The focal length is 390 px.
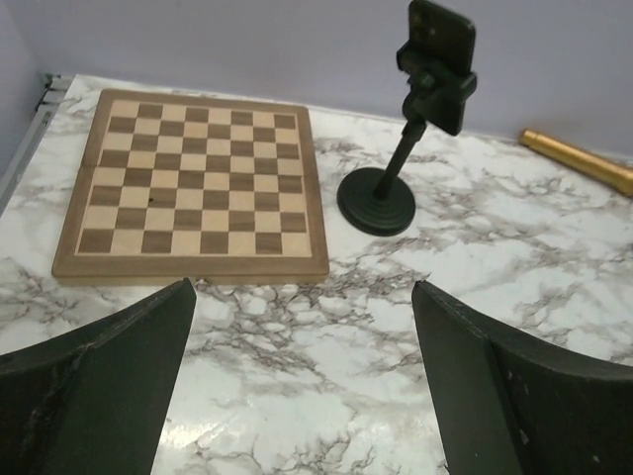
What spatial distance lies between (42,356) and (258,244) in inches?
14.56

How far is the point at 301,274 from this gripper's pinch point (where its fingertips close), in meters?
0.292

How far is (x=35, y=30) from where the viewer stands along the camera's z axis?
1.713ft

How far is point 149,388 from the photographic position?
11.1 cm

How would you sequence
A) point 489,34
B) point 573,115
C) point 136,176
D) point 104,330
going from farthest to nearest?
point 573,115, point 489,34, point 136,176, point 104,330

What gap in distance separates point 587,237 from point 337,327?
1.439ft

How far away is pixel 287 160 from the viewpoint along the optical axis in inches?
20.61

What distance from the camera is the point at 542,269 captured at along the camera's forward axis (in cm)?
54.6

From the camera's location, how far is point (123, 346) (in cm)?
9.6

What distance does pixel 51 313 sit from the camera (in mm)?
387

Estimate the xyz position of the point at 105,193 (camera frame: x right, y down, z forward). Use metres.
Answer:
(-0.246, -0.056, 0.442)

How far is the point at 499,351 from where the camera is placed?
8.1cm

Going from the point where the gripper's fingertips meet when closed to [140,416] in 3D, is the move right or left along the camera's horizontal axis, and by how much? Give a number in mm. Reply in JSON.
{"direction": "left", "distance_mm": 43}

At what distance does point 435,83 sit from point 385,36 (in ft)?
0.716

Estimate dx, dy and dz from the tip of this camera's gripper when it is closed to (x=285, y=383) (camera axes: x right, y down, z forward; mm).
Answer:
(-28, 126, 248)

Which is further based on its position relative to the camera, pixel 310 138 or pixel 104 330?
pixel 310 138

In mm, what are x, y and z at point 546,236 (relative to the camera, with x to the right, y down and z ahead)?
(344, -9, 582)

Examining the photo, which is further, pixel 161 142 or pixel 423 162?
pixel 423 162

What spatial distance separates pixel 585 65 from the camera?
586mm

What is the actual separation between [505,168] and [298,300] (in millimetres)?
436

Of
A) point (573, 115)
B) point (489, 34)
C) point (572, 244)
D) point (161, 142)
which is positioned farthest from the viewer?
point (573, 115)

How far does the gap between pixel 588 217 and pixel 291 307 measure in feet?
1.696

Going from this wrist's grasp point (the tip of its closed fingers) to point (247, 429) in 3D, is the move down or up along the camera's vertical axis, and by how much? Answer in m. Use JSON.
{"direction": "down", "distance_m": 0.160}

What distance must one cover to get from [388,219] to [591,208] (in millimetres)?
380

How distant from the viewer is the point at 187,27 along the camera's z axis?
0.524 metres

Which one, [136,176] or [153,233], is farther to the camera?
[136,176]

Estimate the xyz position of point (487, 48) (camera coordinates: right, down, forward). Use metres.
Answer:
(0.245, -0.282, 0.559)
